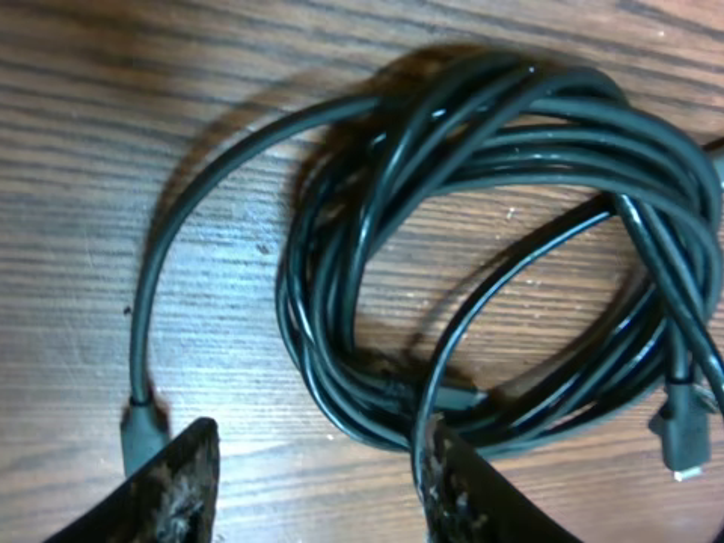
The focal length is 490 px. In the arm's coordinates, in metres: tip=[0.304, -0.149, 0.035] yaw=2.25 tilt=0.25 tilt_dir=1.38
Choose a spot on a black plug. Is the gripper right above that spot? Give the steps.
Black plug: at (679, 423)
Where the gripper would land: (303, 337)
Error right in the picture ~ 0.106 m
Error up in the picture ~ -0.033 m
Picture right, in the arm's axes = (cos(yaw), sin(yaw)) = (cos(2.25), sin(2.25)) = (-0.628, 0.778)
Picture up, in the arm's axes = (-sin(yaw), cos(yaw)) = (-0.778, -0.628)
Move = error right * picture right + error up * picture up = 0.106 * (-0.628, 0.778) + (-0.033) * (-0.778, -0.628) = (-0.041, 0.103) m
New position = tip + move = (0.304, -0.149) + (-0.041, 0.103) = (0.263, -0.046) m
Distance to move = sqrt((-0.041)**2 + 0.103**2) = 0.111 m
Lined up (within 0.02 m)? 0.111 >= 0.02, so no
